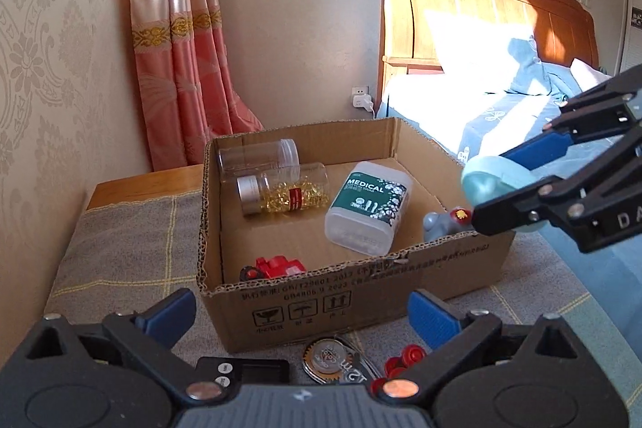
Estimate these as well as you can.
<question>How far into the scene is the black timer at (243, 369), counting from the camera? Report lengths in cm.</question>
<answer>Maybe 22.0 centimetres.</answer>
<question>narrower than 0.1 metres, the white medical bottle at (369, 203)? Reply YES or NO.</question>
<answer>YES</answer>
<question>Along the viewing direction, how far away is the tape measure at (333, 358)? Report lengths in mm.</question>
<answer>It's roughly 225 millimetres from the lens.</answer>
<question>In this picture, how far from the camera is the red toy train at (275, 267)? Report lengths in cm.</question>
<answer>About 25.7 centimetres.</answer>
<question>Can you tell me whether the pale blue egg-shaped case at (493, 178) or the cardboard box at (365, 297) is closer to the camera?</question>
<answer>The pale blue egg-shaped case, I think.</answer>
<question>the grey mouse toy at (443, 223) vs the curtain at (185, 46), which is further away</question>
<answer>The curtain is deeper.</answer>
